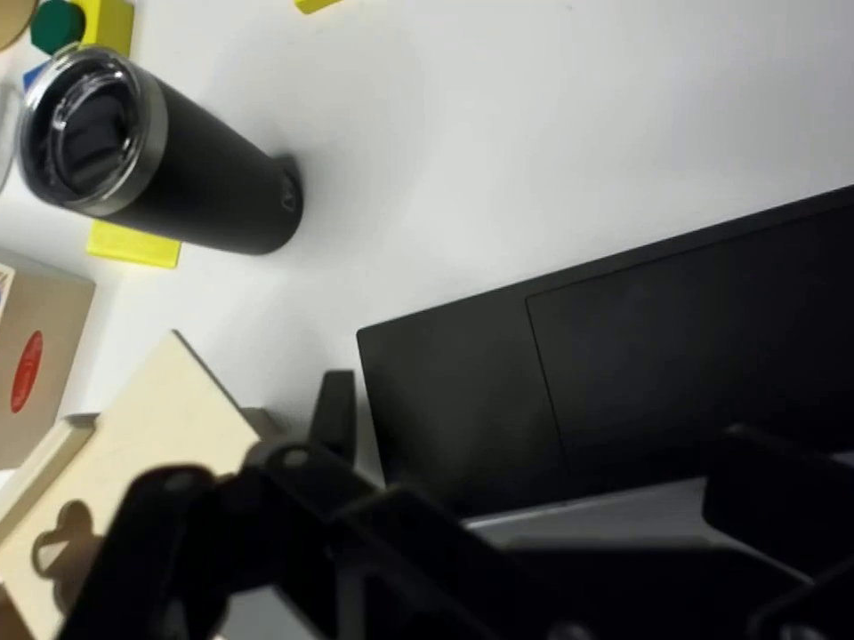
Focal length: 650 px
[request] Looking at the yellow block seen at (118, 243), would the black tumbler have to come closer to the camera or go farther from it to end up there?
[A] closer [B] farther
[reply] B
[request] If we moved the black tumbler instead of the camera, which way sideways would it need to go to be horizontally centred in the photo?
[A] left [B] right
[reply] B
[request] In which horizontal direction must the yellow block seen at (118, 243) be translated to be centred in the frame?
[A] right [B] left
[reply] A
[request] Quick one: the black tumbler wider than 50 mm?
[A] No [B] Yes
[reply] B
